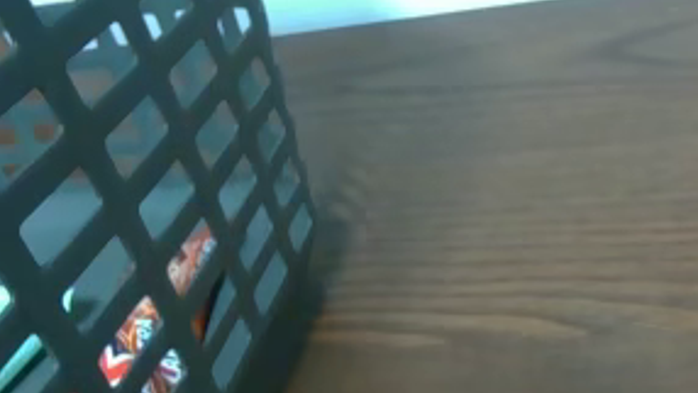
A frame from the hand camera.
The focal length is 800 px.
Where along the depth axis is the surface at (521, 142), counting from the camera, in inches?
About 17.4 inches
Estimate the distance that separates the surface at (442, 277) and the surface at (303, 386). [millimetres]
About 80 millimetres
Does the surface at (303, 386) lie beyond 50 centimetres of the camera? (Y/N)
N
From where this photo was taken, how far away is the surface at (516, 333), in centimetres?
About 32.7 centimetres
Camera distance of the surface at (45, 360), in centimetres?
About 21.6 centimetres
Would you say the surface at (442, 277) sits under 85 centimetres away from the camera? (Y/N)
Y
